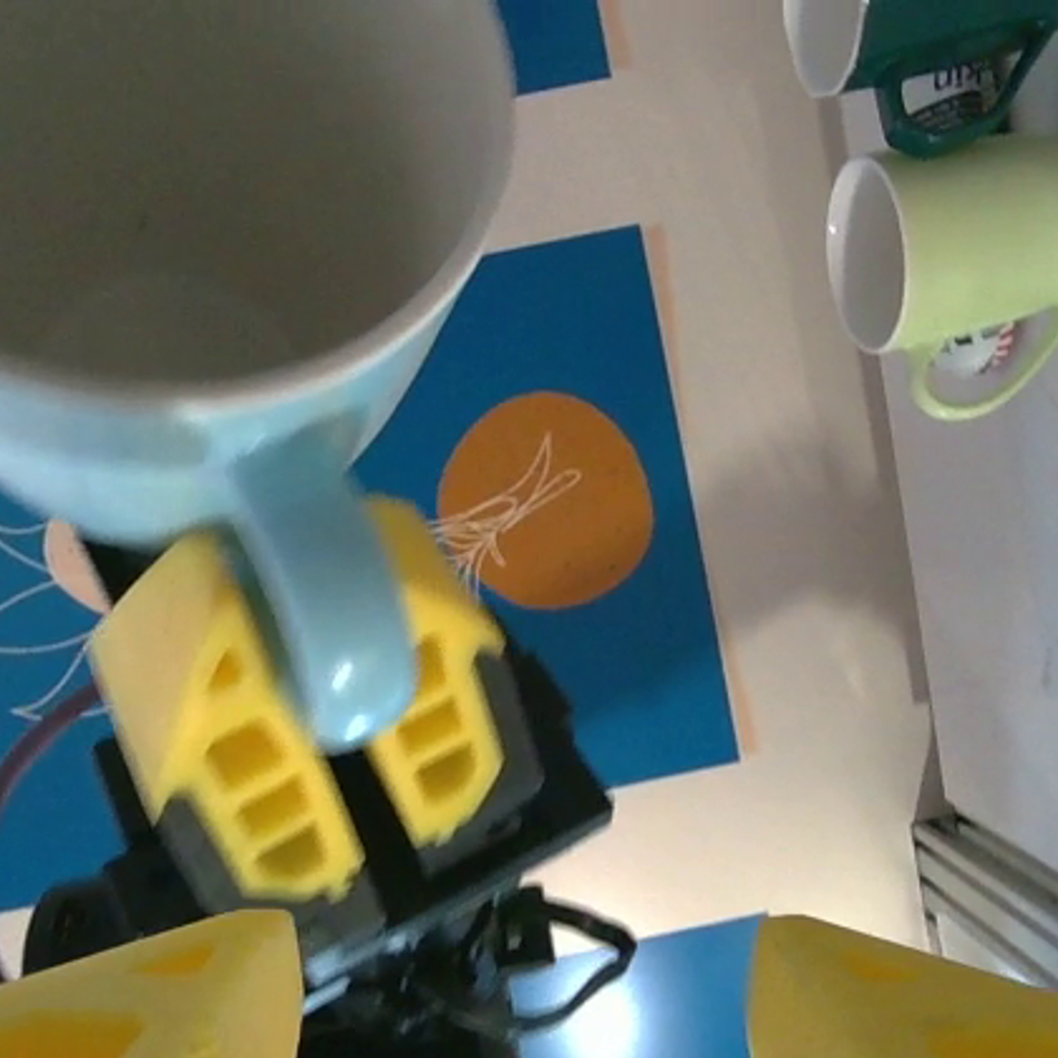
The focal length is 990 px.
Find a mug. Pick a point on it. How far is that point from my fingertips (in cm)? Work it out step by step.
Where the fingertips would meet: pixel (525, 958), depth ≈ 9.4 cm
Mug: pixel (1001, 233), depth ≈ 39.2 cm
Forward = object depth - fingertip depth = 39.2 - 9.4 = 29.8 cm
Right of the fingertips ≈ 19.4 cm
Down from the fingertips ≈ -18.2 cm
Distance = √(forward² + right² + down²) = √(29.8² + 19.4² + (-18.2)²) = 39.9 cm
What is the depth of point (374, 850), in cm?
18.8
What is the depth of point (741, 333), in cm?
74.4
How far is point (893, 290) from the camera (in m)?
0.431
